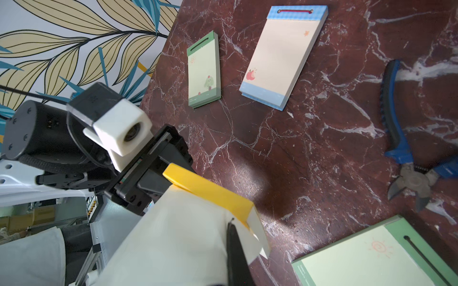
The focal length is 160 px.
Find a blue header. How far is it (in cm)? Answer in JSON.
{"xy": [277, 14], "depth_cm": 27.5}
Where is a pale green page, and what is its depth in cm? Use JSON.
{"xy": [368, 259], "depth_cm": 18.1}
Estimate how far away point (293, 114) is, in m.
0.26
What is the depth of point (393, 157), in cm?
17.8
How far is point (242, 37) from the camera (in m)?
0.34
